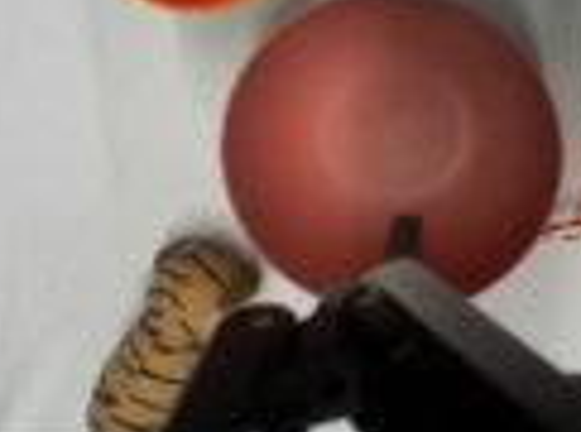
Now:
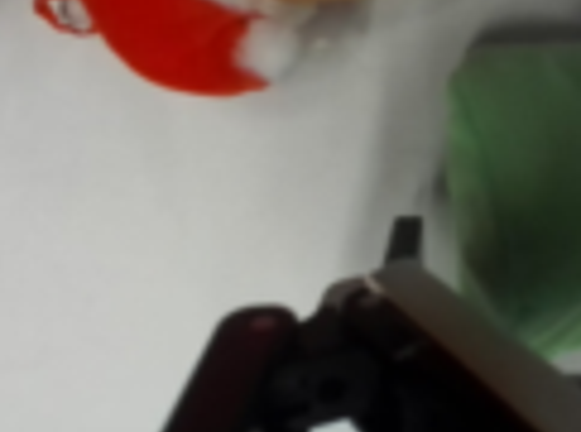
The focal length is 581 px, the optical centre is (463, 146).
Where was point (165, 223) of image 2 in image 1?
out of view
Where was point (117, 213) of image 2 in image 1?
[572, 310]
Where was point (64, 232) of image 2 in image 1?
[547, 326]
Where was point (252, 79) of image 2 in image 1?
out of view
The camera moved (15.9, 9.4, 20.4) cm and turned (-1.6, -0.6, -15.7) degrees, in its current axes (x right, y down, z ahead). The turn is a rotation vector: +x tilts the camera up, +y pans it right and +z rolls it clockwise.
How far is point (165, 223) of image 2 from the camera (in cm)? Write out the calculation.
Same point in image 1: out of view, so can't triangulate
Depth by eye ≈ 19.0 cm
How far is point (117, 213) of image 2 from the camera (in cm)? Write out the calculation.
Same point in image 1: (572, 310)
Lens distortion: small
Corrected for the turn = (572, 310) rotated by (1.6, 0.6, 15.7) degrees = (531, 317)
Parallax in x = 531 - 117 = 414 px
Pixels from centre = 531 - 463 = 68 px
Depth = (focal length · move right - pixels from centre · move ahead) / parallax = (581 · 15.9 - 68 · 20.4) / 414 = (9237.9 - 1387.2) / 414 = 7850.7 / 414 = 19.0 cm
